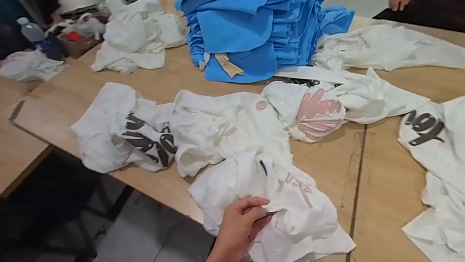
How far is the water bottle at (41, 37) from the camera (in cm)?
91.5
